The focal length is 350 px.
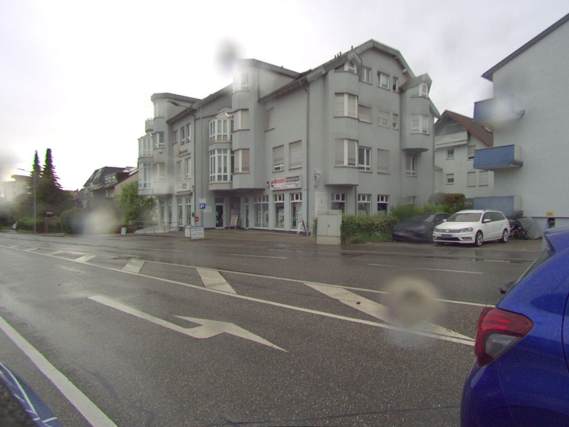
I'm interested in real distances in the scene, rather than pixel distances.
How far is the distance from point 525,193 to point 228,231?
2074cm

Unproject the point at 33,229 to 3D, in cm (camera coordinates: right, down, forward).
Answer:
(-3650, 229, 5354)

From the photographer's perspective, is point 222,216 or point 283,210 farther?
point 222,216

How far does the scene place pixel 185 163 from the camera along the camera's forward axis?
3082cm

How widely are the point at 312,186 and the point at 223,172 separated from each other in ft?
28.1

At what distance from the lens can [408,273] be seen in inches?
328

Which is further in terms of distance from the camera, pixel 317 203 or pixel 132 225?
pixel 132 225

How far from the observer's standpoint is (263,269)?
32.5 ft

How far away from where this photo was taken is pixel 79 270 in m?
10.7

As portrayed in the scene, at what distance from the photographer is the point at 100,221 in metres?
44.7

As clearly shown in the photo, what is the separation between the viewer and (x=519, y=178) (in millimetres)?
18802

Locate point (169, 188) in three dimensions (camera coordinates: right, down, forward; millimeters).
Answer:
(-10522, -2263, 33029)

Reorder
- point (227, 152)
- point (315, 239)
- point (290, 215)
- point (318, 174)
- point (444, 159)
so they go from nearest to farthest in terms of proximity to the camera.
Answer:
1. point (315, 239)
2. point (318, 174)
3. point (290, 215)
4. point (227, 152)
5. point (444, 159)

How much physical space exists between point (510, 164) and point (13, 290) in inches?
822

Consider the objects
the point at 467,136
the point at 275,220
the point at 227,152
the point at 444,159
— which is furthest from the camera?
the point at 444,159

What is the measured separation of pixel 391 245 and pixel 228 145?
16385mm

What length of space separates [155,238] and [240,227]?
23.5 feet

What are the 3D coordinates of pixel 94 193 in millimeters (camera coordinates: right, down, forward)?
(-35388, -3626, 67944)

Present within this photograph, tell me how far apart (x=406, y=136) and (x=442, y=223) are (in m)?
13.5

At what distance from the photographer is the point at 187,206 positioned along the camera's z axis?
1219 inches

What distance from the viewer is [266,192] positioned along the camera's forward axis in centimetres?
2587

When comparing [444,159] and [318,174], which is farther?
[444,159]

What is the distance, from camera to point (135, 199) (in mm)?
40528
